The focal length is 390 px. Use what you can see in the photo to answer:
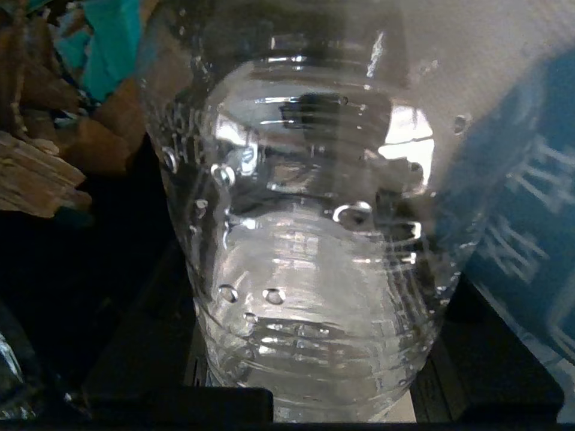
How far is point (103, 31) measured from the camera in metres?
0.425

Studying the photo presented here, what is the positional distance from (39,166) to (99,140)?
12.4 cm

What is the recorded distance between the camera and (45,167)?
0.265 meters

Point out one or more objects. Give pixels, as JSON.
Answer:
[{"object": "bottle", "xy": [312, 239]}]

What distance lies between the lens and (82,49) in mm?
423

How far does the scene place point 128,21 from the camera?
0.426 metres

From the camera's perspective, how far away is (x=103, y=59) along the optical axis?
434mm

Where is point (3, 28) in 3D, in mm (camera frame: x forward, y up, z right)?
(300, 149, -225)

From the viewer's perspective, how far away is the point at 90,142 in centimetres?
37.5

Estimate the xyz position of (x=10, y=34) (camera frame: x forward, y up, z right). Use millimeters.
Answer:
(298, 143, -218)

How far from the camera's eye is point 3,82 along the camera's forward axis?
283mm

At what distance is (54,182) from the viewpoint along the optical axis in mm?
268
